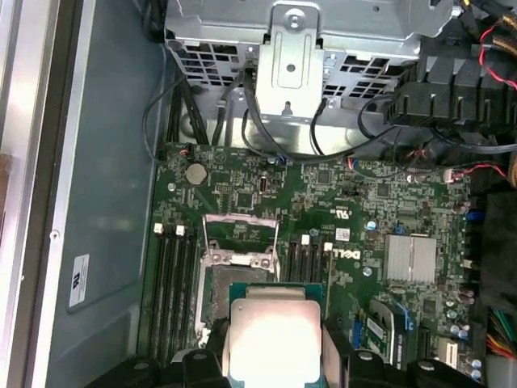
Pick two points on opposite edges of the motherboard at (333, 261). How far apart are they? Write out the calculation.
Physical span ≈ 30.0 cm
Opposite edges: (148, 253), (462, 267)
Span in pixels = √((462 - 148)² + (267 - 253)²) = 314 px
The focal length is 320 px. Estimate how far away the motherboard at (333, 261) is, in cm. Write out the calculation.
Depth = focal length · physical span / span in pixels = 320 · 30.0 / 314 = 30.6 cm
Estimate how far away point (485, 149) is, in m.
0.227
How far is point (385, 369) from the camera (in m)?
0.104
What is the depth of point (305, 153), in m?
0.326
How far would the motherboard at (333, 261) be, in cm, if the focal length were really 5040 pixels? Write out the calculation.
Depth = focal length · physical span / span in pixels = 5040 · 30.0 / 314 = 481.5 cm
